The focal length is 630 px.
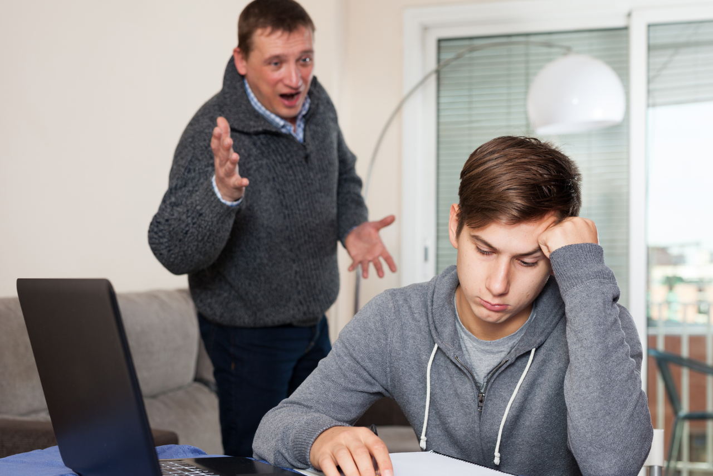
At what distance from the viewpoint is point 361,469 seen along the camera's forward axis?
691 millimetres

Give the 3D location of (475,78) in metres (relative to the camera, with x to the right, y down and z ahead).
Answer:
(0.63, -0.83, 3.29)

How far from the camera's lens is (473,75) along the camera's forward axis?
3.29 m

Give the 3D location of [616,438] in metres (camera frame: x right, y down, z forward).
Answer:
(0.33, 0.25, 0.78)

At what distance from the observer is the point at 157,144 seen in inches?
95.3

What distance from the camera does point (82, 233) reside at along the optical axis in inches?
80.6

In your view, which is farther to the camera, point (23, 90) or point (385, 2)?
point (385, 2)

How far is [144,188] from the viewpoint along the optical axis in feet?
7.73

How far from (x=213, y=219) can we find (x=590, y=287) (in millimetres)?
722

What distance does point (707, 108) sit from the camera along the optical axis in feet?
9.77

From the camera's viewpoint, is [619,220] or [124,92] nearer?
[124,92]

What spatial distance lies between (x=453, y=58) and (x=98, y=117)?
5.29 feet

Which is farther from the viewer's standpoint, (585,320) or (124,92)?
(124,92)

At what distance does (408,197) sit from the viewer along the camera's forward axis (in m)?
3.24

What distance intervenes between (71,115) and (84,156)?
0.14 meters

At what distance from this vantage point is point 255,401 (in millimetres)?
1373

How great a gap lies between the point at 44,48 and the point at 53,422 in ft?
4.99

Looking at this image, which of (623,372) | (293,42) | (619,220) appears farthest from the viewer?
(619,220)

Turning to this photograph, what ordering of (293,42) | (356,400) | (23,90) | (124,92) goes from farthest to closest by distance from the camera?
(124,92) → (23,90) → (293,42) → (356,400)

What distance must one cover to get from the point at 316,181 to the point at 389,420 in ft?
3.68

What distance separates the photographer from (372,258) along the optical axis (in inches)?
58.4

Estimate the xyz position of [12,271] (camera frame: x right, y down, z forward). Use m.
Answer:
(-0.99, 0.10, 1.80)

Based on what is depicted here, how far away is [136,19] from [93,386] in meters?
2.01
